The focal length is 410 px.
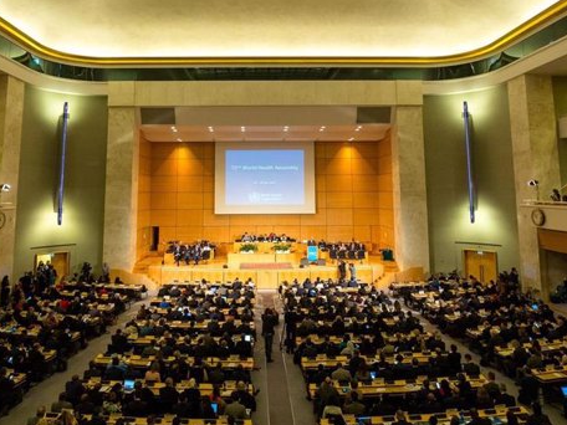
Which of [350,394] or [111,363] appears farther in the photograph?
[111,363]

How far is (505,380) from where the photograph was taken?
32.8 feet

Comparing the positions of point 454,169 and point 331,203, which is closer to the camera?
point 454,169

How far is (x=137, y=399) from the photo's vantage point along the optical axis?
7360 millimetres

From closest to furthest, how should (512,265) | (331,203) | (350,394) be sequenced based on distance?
1. (350,394)
2. (512,265)
3. (331,203)

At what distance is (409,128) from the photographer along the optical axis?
22242mm

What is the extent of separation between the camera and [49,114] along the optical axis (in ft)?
67.2

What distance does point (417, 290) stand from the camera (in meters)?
17.9

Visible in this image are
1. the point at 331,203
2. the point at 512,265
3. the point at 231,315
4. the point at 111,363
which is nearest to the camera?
the point at 111,363

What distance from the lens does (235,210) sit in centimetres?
2609

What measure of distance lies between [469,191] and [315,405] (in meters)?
16.6

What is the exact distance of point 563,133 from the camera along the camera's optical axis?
18373 millimetres

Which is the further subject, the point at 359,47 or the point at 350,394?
the point at 359,47

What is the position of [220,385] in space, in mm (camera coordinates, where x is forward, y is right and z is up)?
(8212, -1288, -3558)

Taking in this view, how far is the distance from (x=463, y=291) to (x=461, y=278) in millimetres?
2964

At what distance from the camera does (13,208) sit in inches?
706

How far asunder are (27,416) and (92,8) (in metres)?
16.6

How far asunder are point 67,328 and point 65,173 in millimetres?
11677

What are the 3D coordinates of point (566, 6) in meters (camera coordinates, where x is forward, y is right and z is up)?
(16.66, 10.74, 7.77)

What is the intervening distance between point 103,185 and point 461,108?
62.6 feet

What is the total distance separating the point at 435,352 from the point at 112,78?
2015 cm

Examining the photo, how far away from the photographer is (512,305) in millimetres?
14760

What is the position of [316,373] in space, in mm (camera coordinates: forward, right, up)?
(8804, 713, -3514)
